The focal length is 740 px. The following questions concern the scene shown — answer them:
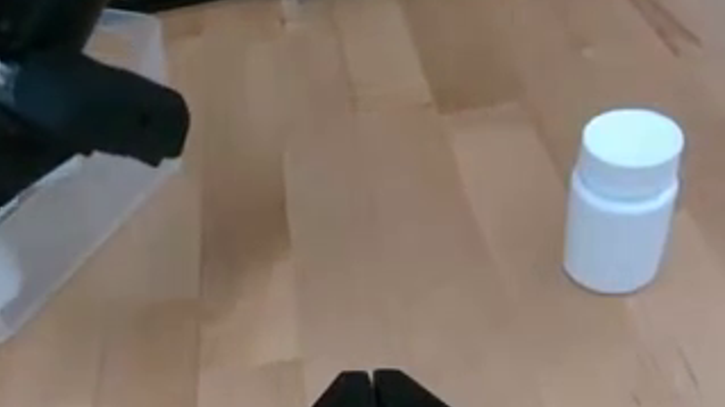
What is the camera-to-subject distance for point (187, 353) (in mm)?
323

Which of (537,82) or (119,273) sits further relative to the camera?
(537,82)

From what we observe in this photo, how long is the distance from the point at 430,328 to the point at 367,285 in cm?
3.9

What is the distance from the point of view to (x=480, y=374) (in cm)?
30.0

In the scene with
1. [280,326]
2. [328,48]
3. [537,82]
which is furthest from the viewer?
[328,48]

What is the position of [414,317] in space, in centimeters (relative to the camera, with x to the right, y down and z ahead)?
(2.2, 5.0, 32.6)

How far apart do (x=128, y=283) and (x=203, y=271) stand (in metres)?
0.039

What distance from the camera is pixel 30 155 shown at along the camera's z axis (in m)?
0.281

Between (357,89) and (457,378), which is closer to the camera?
(457,378)

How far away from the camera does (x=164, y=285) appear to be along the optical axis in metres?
0.357

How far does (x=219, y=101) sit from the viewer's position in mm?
474

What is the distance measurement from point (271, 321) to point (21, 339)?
0.125 meters

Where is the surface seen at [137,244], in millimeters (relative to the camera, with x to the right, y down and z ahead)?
(-120, 22, 381)

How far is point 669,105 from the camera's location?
416mm

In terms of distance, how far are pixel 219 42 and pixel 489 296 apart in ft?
0.986

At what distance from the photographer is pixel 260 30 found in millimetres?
535

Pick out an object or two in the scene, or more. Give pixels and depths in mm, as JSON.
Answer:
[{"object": "basket", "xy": [80, 228], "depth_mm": 367}]

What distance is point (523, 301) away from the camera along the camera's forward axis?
327 millimetres
